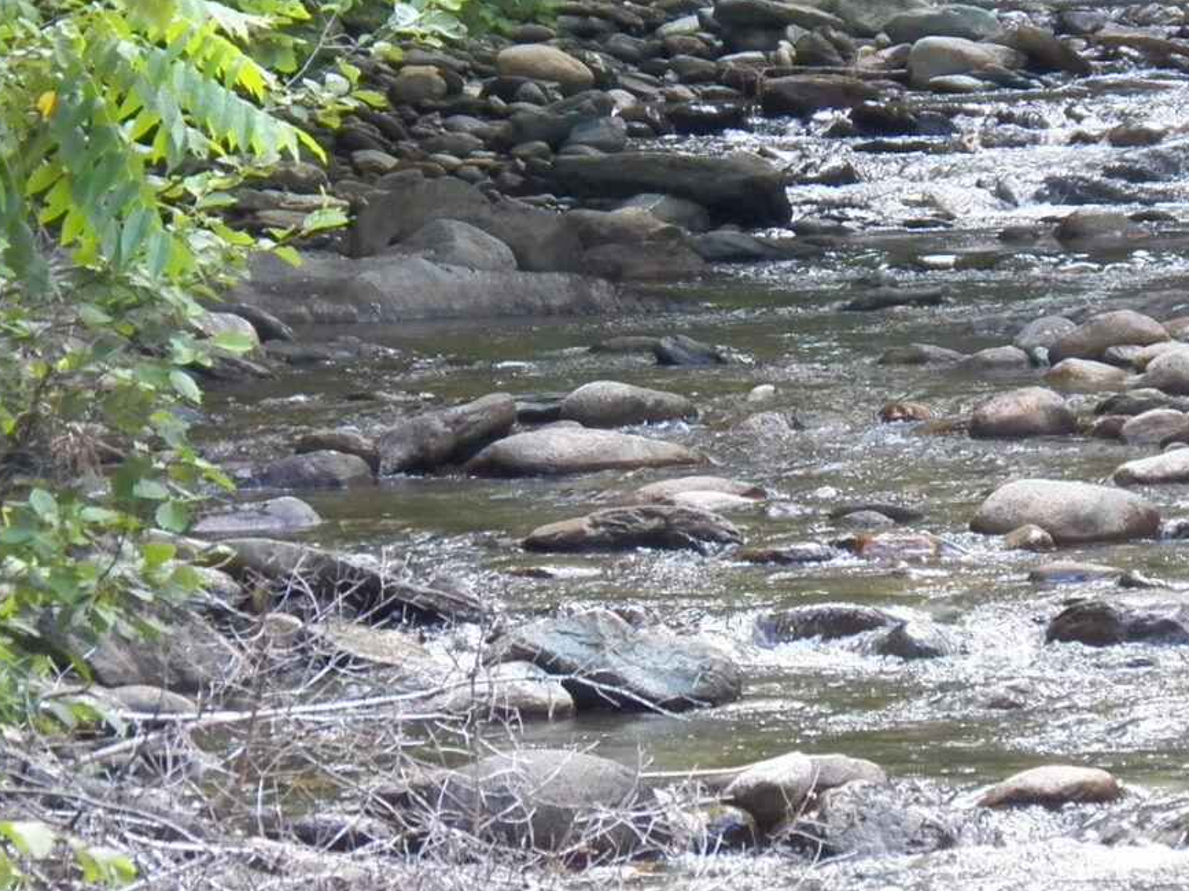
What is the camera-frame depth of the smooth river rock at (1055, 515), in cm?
2790.6
